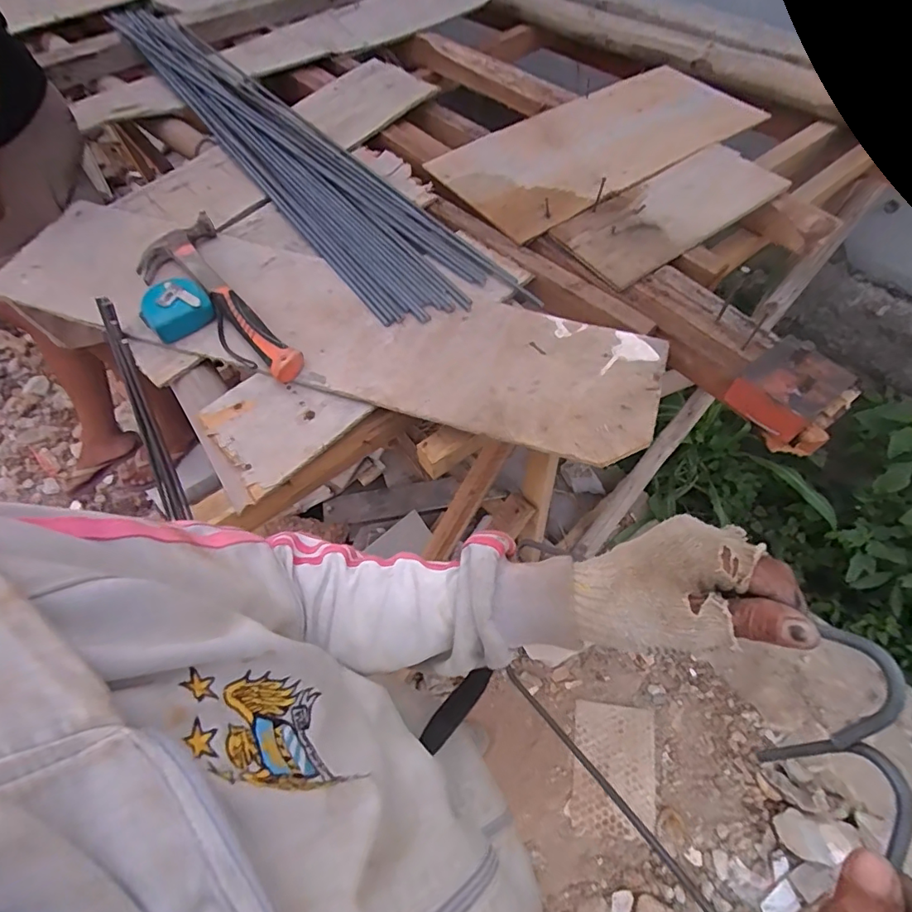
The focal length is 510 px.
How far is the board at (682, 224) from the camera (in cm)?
74.3
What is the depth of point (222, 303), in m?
0.637
